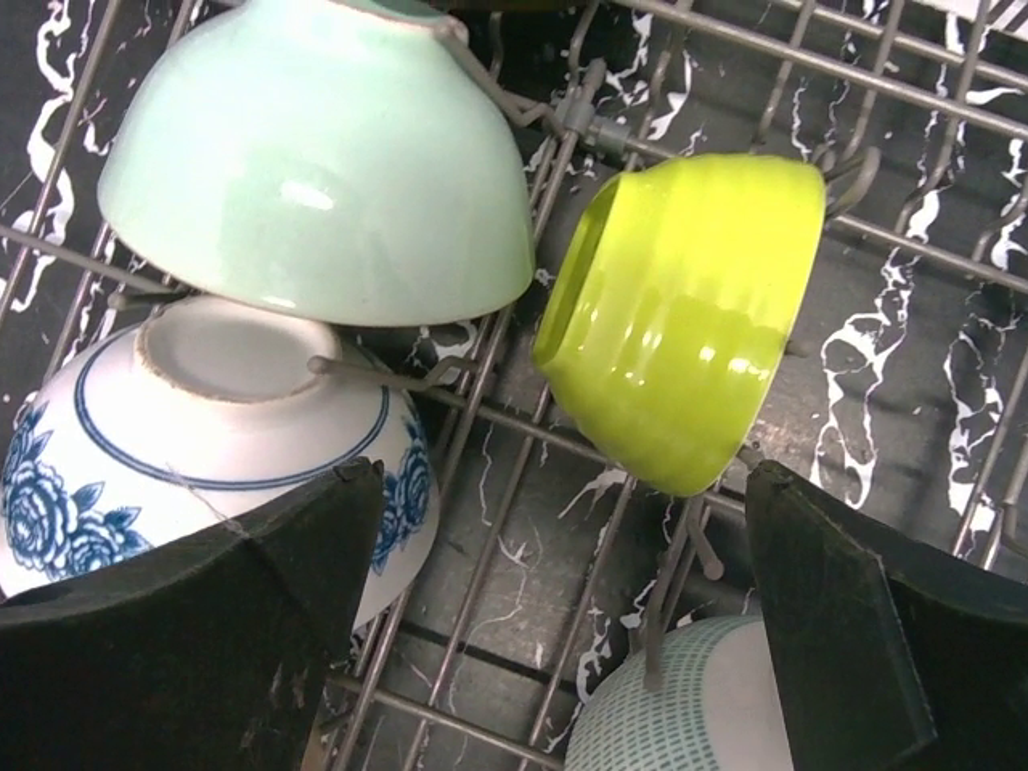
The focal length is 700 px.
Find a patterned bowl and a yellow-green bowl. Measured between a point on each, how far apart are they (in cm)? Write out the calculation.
Patterned bowl: at (185, 421), depth ≈ 16.1 cm
Yellow-green bowl: at (686, 269), depth ≈ 17.1 cm
Offset across the image ≈ 12.4 cm
Depth offset = 17.1 - 16.1 = 1.0 cm
Total distance = sqrt(offset across the image^2 + depth offset^2) = sqrt(12.4^2 + 1.0^2) = 12.4 cm
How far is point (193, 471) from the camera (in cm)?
15.9
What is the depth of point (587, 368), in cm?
18.4
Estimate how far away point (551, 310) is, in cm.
22.4
